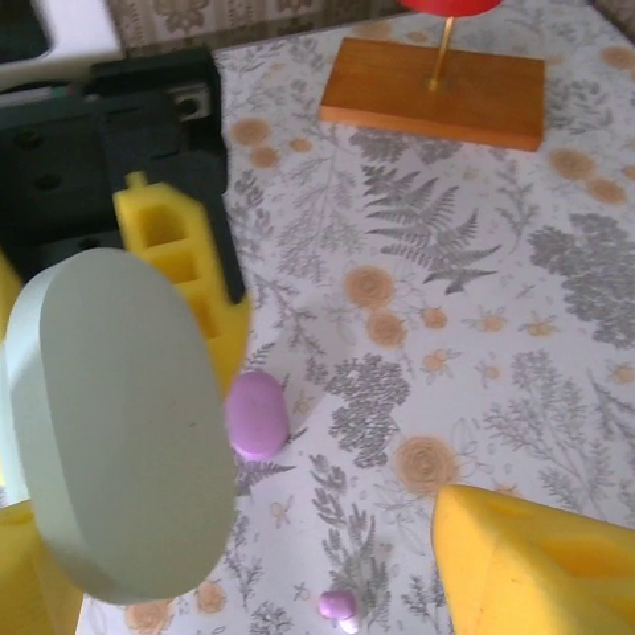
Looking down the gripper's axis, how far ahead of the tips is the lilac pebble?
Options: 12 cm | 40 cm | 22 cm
22 cm

